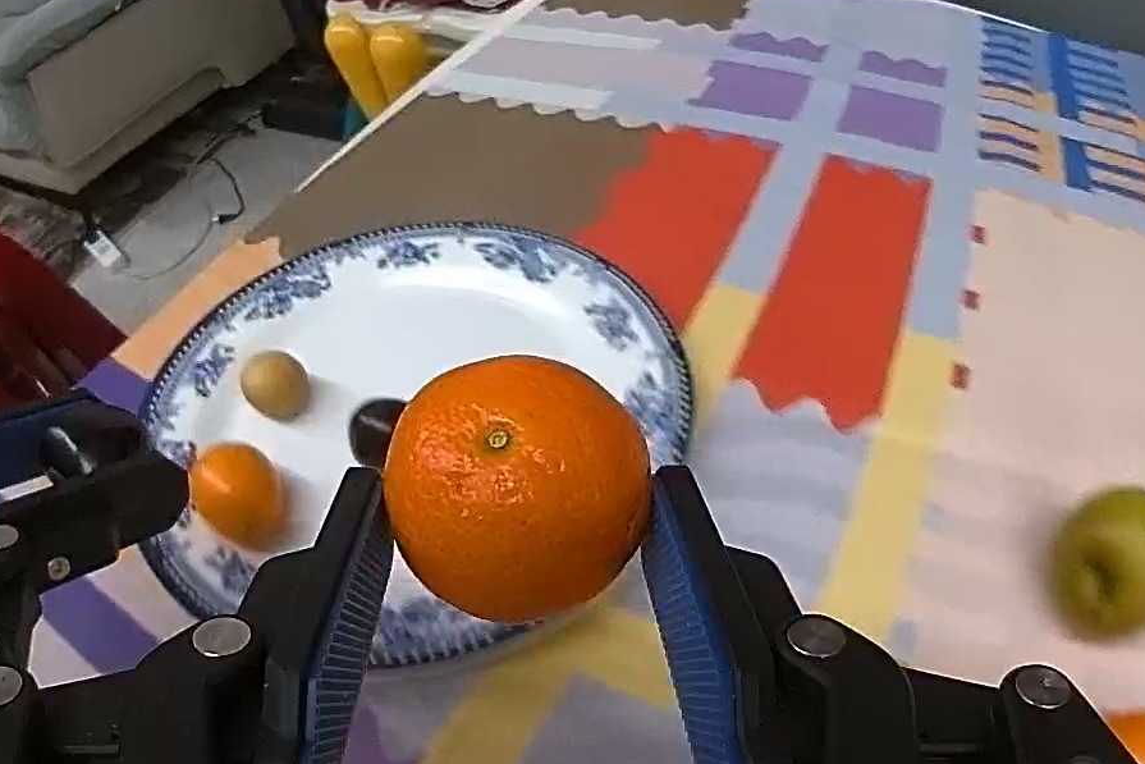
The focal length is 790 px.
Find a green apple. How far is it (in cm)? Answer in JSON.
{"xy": [1118, 553], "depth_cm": 16.9}
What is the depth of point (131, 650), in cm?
23.2
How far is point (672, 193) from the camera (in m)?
0.396
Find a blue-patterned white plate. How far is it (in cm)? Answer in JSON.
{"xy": [401, 303], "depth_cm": 35.0}
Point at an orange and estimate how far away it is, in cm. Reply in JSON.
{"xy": [514, 471], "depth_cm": 10.2}
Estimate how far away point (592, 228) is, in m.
0.381
